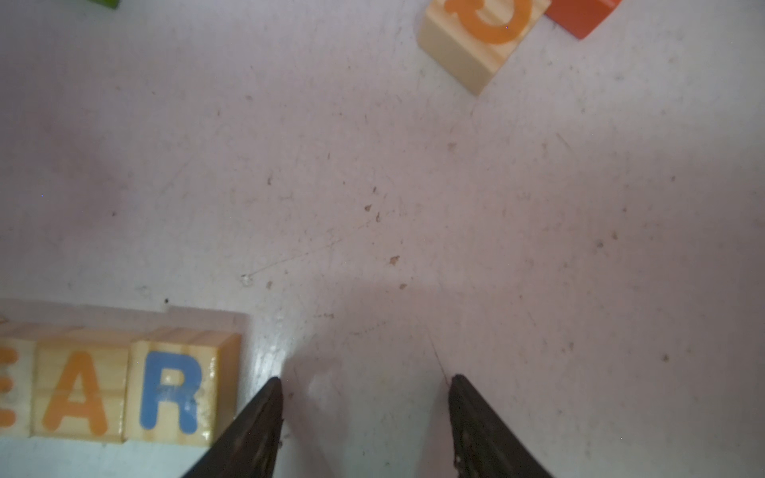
distance gripper fingertips→the block at pixel (184, 362)?
64 mm away.

